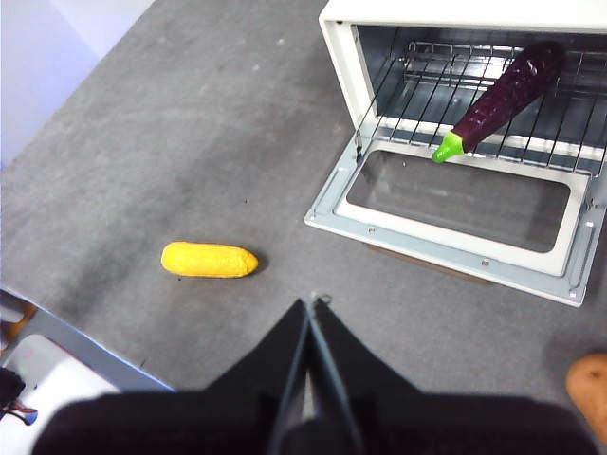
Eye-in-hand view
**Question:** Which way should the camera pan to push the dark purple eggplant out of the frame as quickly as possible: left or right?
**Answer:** left

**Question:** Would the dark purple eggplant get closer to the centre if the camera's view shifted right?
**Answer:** yes

